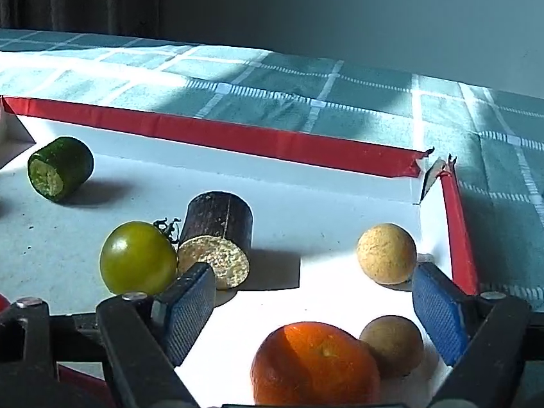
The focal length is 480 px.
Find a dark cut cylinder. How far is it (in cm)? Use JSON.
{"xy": [217, 222], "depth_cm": 21.0}
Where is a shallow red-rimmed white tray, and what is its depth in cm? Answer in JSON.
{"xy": [314, 190], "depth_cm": 29.9}
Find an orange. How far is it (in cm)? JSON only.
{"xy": [306, 364], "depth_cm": 14.6}
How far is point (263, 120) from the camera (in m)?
0.40
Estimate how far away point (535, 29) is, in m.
0.92
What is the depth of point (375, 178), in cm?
29.6
